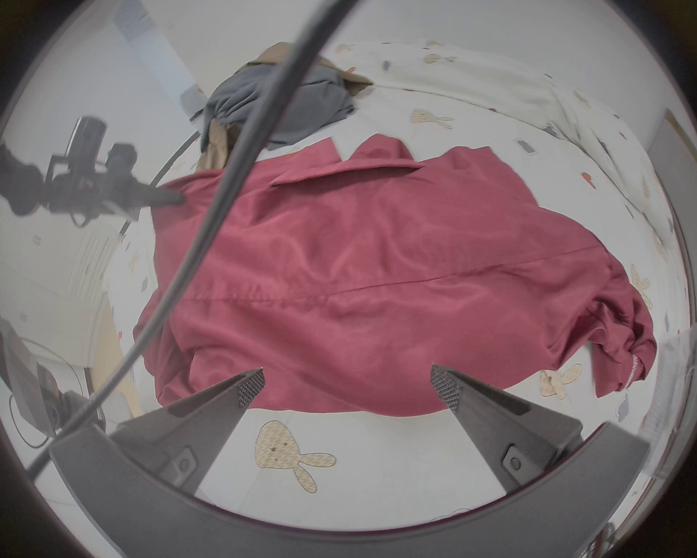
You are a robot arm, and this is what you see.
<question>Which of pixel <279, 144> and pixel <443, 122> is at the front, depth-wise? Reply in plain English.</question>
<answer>Pixel <443, 122> is closest.</answer>
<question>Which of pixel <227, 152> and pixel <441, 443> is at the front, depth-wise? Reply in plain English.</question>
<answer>Pixel <441, 443> is closest.</answer>
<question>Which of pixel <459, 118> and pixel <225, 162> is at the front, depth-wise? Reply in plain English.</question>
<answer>Pixel <459, 118> is closest.</answer>
